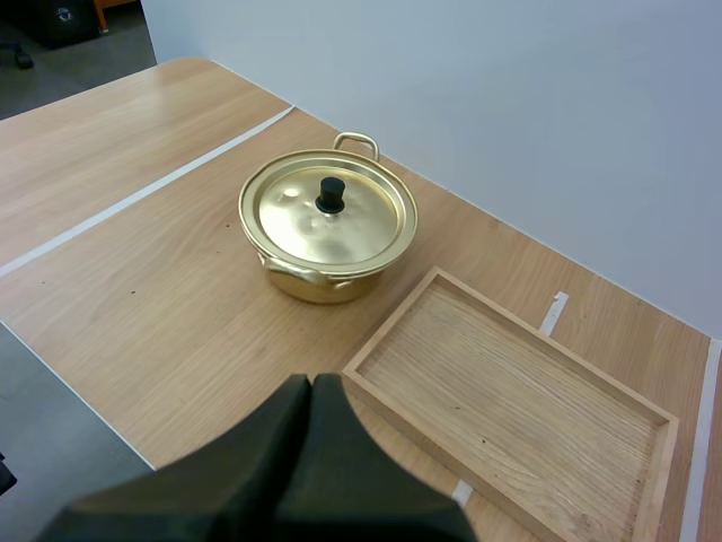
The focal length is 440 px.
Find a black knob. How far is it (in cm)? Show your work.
Position in the image: (331, 192)
Endpoints: (329, 176), (329, 213)
Apparent size = 213 - 176 = 37 px
True size ≈ 3.4 cm
Depth = focal length × true size / apparent size = 440 × 3.4 / 37 = 40.4 cm
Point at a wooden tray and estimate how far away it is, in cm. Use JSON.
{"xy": [508, 395], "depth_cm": 39.5}
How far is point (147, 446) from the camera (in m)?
0.331
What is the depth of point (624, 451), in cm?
37.7
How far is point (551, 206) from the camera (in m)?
0.508
